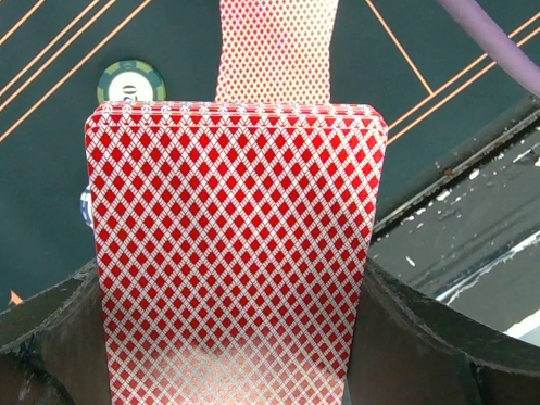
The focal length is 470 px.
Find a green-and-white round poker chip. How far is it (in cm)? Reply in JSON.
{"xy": [130, 83], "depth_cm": 27.9}
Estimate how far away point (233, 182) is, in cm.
10.0
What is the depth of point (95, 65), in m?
0.283
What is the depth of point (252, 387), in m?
0.123
